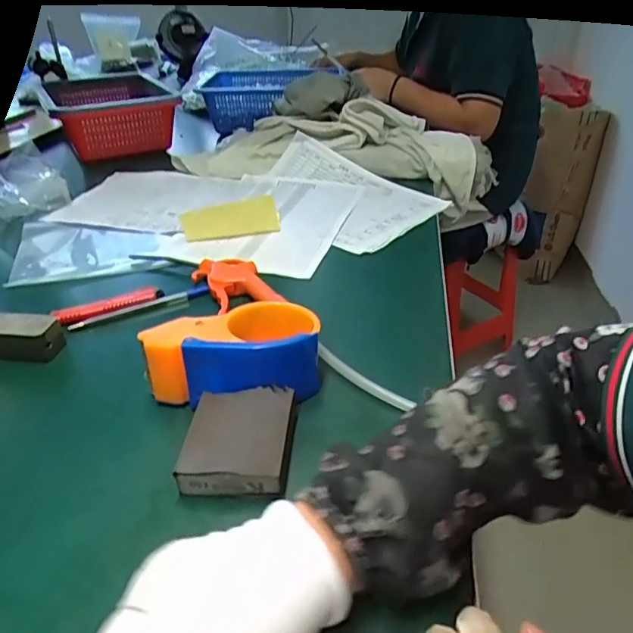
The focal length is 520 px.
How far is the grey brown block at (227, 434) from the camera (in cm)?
36.5
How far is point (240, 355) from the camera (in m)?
0.386
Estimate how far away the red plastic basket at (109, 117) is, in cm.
103.6
